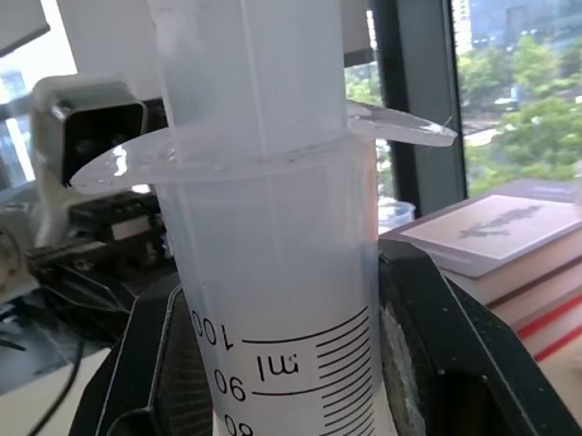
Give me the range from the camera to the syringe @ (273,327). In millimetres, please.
About 75 millimetres.

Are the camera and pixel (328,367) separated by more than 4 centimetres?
Yes.

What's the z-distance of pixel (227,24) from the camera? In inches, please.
About 2.6 inches.

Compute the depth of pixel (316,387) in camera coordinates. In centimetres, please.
About 8.0 centimetres.

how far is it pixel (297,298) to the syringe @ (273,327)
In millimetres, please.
About 6 millimetres.

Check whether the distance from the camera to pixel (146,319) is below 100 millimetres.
Yes.

